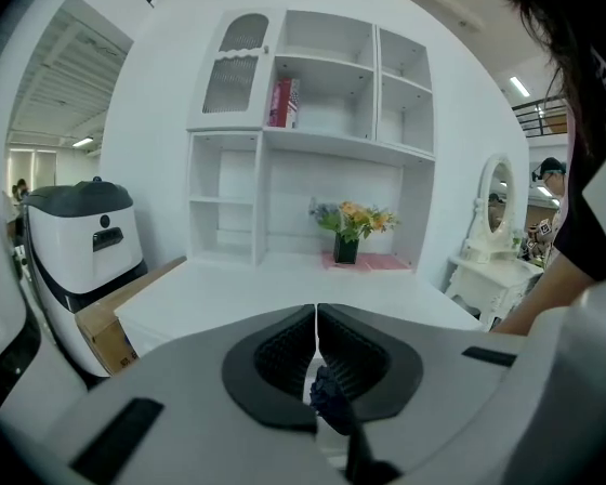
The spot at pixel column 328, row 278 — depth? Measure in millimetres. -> approx. 594 mm
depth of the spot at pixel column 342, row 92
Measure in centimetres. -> approx. 58.2 cm
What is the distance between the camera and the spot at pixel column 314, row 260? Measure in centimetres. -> approx. 74.9 cm
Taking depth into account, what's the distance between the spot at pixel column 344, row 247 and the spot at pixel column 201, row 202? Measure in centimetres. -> approx. 63.3 cm
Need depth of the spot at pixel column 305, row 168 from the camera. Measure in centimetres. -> approx. 72.9 cm
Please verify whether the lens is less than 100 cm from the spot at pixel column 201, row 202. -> yes
